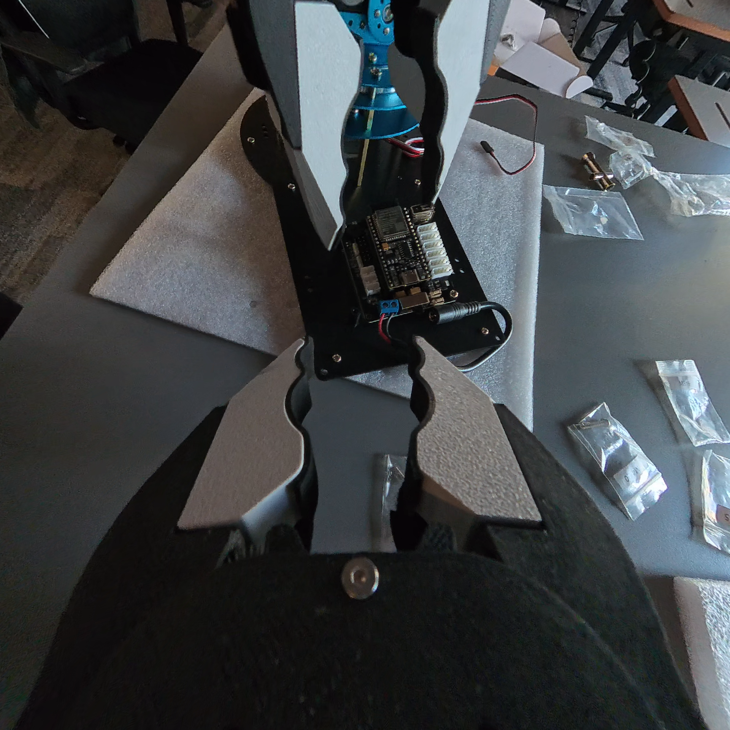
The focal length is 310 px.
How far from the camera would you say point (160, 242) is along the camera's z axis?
0.661ft

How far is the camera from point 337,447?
0.17m

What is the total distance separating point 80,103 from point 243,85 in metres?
1.27

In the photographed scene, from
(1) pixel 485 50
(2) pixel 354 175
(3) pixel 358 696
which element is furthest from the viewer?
(2) pixel 354 175

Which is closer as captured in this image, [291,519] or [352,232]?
[291,519]

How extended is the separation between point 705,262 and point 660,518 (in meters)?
0.26

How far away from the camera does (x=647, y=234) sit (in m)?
0.30

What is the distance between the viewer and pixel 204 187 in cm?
22.4

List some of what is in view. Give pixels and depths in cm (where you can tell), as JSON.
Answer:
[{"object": "grey table", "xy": [612, 315], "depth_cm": 24.9}, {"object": "foam", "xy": [197, 245], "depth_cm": 20.5}, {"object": "board", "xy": [399, 260], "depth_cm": 18.1}, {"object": "loose red-and-black wire", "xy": [536, 126]}, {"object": "brass standoff", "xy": [596, 174], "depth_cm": 30.9}]

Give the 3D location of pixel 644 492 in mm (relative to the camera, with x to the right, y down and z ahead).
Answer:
(176, 80, 193)

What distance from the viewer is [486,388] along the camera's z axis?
20.0 centimetres

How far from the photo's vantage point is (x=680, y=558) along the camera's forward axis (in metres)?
0.18

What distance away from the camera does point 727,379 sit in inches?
9.60

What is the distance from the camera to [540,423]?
0.664 ft

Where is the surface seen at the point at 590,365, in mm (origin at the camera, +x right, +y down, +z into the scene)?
(167, 1, 227)

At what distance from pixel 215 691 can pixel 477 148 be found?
384mm

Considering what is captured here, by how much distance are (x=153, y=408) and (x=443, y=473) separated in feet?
0.53

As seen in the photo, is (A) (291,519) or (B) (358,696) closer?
(B) (358,696)
